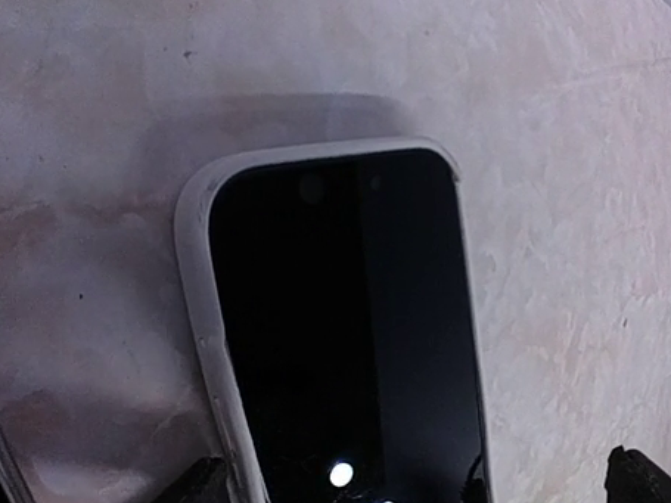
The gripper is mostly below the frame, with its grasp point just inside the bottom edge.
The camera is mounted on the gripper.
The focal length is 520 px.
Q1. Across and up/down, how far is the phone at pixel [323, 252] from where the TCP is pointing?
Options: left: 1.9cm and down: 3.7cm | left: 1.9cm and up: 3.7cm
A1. left: 1.9cm and up: 3.7cm

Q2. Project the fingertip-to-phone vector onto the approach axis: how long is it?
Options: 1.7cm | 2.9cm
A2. 2.9cm

